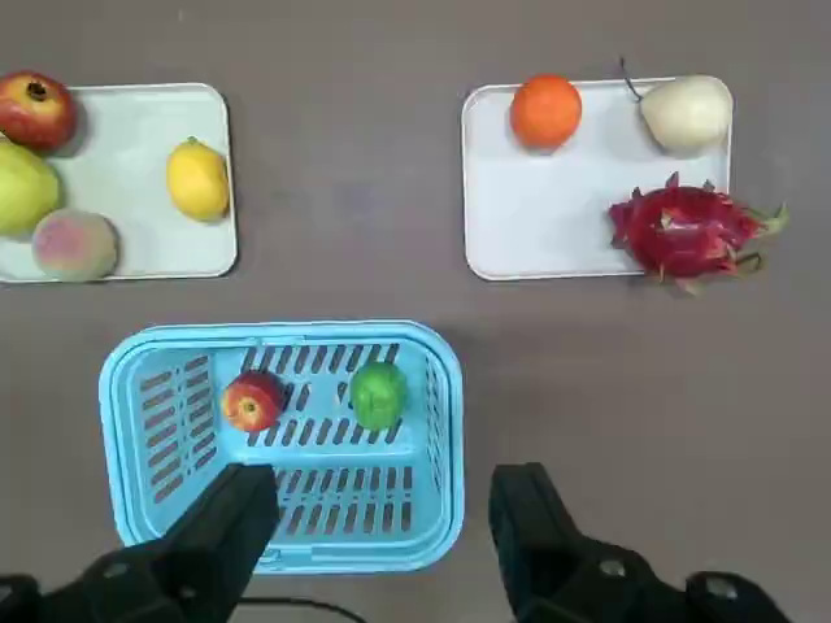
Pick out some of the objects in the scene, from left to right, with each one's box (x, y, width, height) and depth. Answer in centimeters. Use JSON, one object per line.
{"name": "white tray", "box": [0, 83, 236, 200], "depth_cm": 58.1}
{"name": "red apple", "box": [0, 71, 77, 80], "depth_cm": 51.3}
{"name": "peach", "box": [32, 209, 86, 73], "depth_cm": 53.2}
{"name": "blue plastic basket", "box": [99, 321, 365, 253], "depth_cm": 54.5}
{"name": "yellow lemon", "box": [166, 136, 63, 86], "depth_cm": 53.0}
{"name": "red apple", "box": [221, 371, 63, 61], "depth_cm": 56.2}
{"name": "green lime", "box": [351, 362, 55, 69], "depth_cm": 55.2}
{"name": "white tray", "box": [461, 80, 270, 200], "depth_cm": 58.7}
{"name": "orange fruit", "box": [510, 74, 72, 75], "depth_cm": 50.4}
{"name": "red dragon fruit", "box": [609, 173, 179, 116], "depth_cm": 50.6}
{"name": "white pear", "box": [640, 75, 94, 81], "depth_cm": 51.3}

